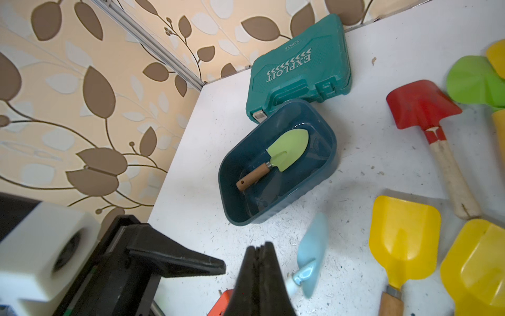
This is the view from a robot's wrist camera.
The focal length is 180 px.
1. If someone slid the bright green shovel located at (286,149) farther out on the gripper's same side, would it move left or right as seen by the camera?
right
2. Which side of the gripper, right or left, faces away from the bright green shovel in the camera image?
left
